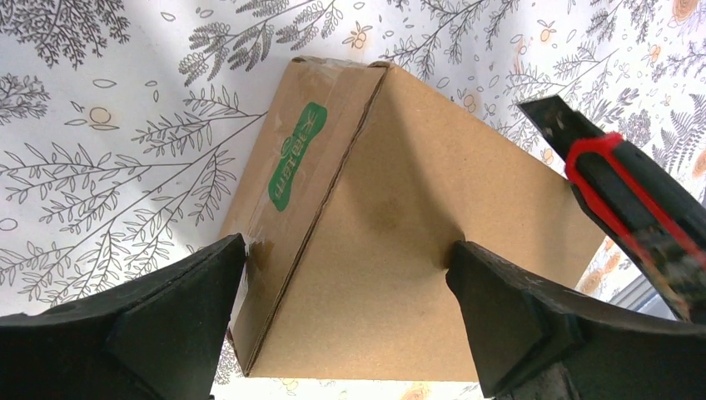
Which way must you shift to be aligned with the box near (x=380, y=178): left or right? That's right.
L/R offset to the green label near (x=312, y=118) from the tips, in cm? Close to 1.4 cm to the left.
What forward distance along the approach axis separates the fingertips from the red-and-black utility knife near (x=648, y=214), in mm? 7 mm more.
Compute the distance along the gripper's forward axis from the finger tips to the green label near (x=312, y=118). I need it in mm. I'd say 34 mm.
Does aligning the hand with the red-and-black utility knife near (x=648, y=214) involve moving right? Yes.
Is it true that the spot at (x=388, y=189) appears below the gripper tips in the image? No.
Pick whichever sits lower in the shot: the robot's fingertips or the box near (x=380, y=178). The robot's fingertips are lower in the shot.
